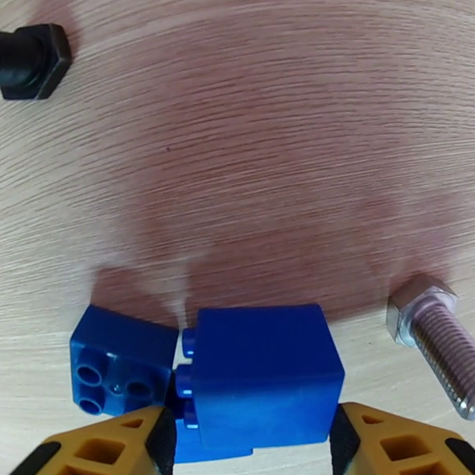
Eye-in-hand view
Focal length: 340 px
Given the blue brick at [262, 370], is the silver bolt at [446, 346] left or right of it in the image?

Right

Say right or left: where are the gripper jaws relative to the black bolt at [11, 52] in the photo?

Right

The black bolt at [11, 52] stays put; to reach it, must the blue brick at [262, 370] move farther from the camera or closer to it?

Closer

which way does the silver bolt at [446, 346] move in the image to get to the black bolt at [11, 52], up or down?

Up

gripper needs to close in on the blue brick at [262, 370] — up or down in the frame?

Up

